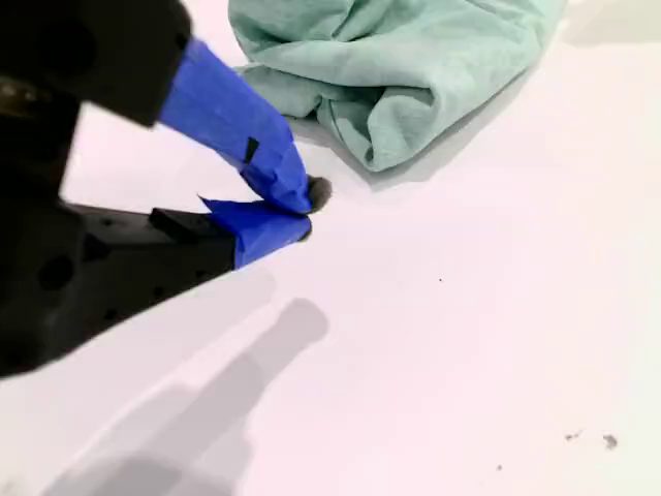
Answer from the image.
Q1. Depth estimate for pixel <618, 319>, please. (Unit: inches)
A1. 4.2

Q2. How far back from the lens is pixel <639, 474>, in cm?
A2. 8.4

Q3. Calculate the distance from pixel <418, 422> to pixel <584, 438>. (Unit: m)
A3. 0.037

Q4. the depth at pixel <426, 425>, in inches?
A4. 4.1

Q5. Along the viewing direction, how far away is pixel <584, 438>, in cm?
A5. 9.1

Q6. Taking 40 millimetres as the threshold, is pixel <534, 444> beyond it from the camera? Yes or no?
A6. Yes

